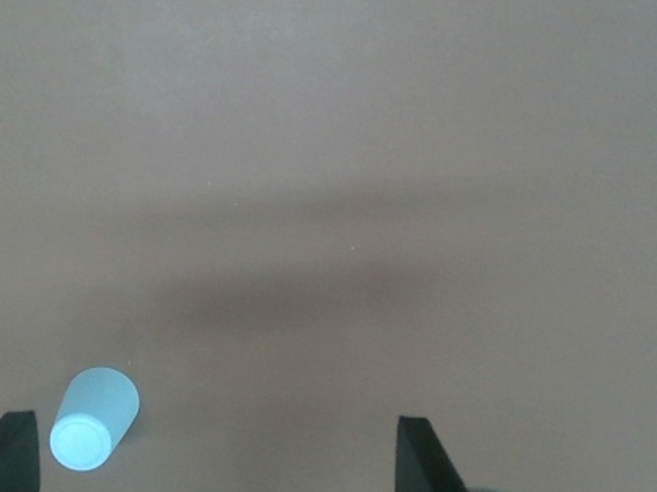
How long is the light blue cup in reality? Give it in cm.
10.2 centimeters
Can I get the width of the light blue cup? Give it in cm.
6.3 centimeters
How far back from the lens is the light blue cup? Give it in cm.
54.5 centimeters
